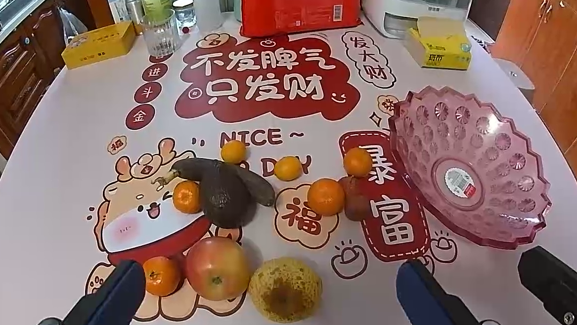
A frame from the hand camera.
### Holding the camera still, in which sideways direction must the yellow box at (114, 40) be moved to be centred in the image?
Right

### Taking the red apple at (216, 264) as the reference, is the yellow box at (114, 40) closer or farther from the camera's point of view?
Farther

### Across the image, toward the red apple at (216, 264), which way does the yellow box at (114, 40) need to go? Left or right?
Right

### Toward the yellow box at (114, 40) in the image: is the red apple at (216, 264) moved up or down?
Up

